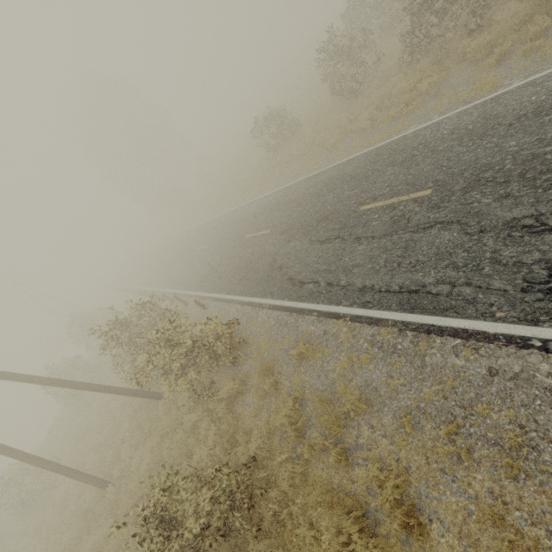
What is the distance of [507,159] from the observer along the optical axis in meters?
6.19

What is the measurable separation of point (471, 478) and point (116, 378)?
1860 cm

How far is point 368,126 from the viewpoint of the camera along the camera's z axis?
1230 cm

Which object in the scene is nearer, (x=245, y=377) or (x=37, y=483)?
(x=245, y=377)

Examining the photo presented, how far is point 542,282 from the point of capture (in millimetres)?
4484

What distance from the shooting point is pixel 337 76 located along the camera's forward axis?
631 inches

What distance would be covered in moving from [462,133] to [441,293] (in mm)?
5264

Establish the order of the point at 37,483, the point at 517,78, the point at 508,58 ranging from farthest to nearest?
the point at 37,483 > the point at 508,58 > the point at 517,78

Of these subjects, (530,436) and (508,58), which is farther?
(508,58)

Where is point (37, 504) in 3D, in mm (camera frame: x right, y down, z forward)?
(-12738, 12231, 14742)

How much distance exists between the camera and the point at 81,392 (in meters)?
20.0

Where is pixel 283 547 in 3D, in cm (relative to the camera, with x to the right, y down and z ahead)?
(14, 519, 528)

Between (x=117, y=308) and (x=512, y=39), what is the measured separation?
33.5 meters

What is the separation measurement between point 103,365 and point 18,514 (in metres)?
8.74

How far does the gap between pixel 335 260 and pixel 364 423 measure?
182 inches

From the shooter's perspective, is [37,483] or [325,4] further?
[325,4]

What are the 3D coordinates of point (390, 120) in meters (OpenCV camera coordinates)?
(4.85, -6.61, 11.71)

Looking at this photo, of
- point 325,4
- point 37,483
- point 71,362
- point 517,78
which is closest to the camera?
point 517,78

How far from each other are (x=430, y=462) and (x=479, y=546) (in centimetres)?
98

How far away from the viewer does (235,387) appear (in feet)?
27.0

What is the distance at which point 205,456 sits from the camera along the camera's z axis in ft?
24.2

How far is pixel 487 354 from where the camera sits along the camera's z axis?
181 inches
